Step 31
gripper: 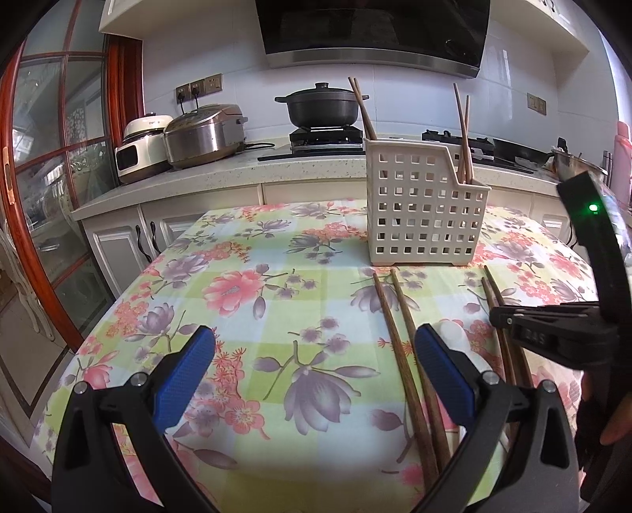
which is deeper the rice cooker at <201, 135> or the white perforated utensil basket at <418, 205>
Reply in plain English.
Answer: the rice cooker
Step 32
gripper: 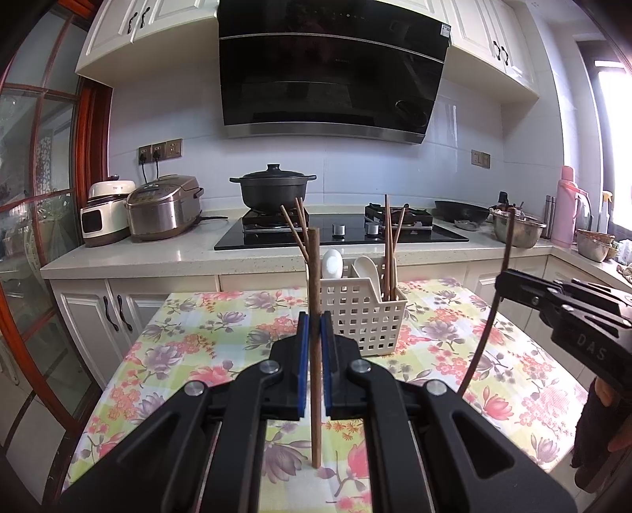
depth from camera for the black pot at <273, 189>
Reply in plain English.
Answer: Depth: 731 mm.
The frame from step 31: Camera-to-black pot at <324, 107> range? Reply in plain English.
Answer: Maybe 600 mm.
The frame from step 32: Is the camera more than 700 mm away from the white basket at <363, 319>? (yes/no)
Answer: no
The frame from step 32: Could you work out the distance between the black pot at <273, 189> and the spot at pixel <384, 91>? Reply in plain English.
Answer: Around 640 mm, point to point.
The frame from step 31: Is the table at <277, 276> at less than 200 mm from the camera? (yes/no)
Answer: no
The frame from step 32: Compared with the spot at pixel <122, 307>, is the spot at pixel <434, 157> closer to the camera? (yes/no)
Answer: no
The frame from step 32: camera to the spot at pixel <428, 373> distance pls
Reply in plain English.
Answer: The spot at pixel <428, 373> sits about 326 mm away.
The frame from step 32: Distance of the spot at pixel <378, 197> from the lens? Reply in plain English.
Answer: It's roughly 1166 mm from the lens.
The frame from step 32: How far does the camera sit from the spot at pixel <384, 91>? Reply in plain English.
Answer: Somewhere near 806 mm.
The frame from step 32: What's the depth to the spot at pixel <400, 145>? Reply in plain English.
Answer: It's about 1086 mm away.
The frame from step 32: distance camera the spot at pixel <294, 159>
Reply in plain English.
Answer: About 1055 mm from the camera.
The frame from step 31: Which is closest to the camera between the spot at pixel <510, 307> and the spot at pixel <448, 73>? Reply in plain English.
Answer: That would be the spot at pixel <510, 307>.
